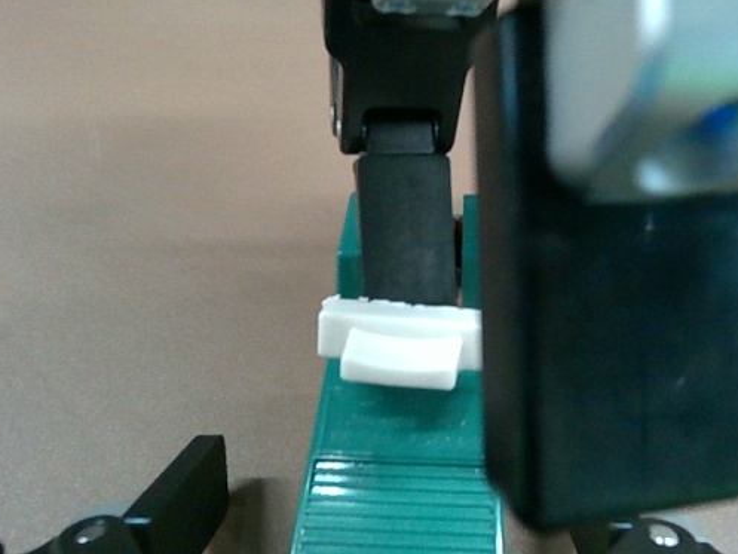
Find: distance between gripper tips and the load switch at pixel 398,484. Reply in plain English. The distance from the fingertips to the load switch at pixel 398,484 is 4.5 cm.
